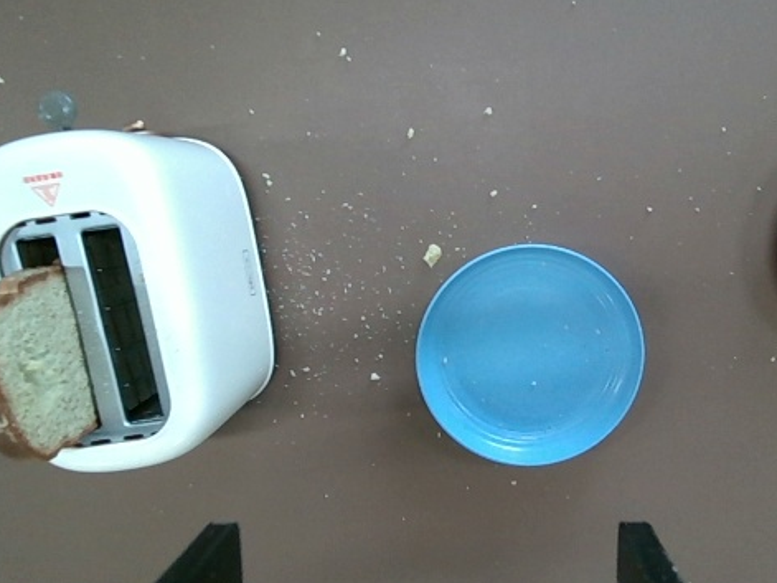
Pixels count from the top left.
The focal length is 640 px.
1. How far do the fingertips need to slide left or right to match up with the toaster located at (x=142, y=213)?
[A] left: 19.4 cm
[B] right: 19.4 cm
A
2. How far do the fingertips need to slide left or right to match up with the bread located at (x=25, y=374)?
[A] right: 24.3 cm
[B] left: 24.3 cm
B
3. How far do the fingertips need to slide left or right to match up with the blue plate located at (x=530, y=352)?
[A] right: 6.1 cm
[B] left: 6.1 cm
A
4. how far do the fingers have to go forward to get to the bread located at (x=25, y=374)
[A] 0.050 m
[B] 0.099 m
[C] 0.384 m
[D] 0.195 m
D
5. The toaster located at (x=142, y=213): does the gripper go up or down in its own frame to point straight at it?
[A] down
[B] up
B
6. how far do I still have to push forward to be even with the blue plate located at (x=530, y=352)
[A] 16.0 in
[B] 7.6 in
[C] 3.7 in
A
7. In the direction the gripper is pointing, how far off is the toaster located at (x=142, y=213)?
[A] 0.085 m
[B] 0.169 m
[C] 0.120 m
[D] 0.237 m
D
